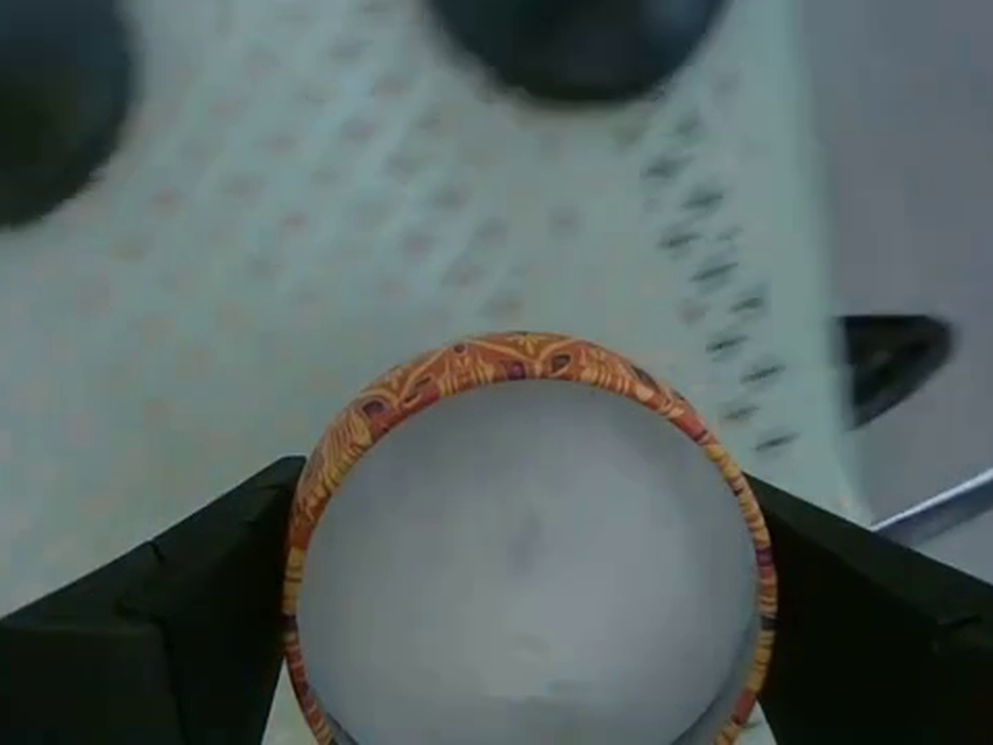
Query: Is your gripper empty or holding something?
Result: holding something
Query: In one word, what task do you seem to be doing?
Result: grasping
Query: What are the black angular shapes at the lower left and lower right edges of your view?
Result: your gripper's fingers
